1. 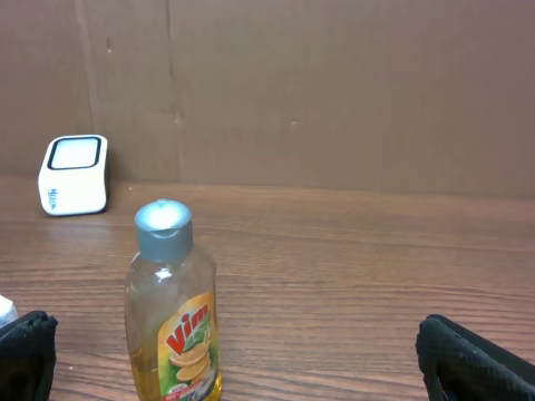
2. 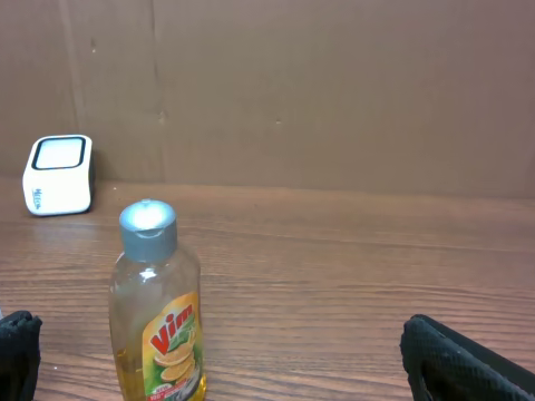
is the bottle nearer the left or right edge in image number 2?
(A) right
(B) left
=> B
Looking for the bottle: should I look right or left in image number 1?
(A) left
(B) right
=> A
